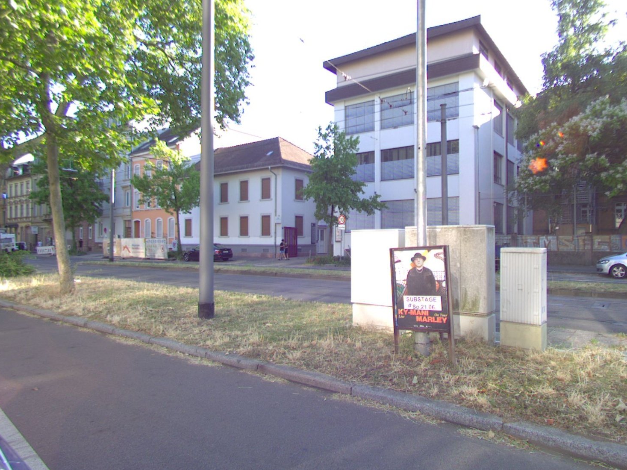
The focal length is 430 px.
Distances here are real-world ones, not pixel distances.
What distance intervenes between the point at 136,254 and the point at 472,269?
39.6m

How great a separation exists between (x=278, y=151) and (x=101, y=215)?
84.4ft

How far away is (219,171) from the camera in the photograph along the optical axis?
137 feet

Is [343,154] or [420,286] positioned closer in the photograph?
[420,286]

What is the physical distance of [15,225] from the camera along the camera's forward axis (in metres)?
74.7

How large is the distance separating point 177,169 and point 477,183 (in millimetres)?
25041

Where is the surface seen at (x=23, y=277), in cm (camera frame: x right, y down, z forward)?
(-997, 144, 1520)

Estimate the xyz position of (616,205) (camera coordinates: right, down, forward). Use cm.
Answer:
(2765, -265, 3769)

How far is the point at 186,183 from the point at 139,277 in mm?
19252

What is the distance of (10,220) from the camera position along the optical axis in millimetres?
75843

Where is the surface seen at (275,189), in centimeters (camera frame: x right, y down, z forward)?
(-323, -383, 3743)

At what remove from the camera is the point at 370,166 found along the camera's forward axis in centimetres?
3192

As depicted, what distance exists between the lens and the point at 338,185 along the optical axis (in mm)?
27830

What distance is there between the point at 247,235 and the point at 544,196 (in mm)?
24742

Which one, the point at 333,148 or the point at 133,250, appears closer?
the point at 333,148

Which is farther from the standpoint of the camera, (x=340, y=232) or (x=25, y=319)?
(x=340, y=232)

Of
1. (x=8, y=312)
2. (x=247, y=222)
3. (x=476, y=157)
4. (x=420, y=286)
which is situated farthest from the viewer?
(x=247, y=222)

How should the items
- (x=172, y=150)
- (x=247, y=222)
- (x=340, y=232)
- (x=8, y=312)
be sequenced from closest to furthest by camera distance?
(x=8, y=312) → (x=340, y=232) → (x=247, y=222) → (x=172, y=150)

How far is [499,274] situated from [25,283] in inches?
541

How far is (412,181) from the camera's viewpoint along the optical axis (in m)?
29.5

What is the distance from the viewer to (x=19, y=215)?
74.0 m

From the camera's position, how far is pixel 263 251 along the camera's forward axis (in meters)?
38.4

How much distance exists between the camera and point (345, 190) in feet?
87.7
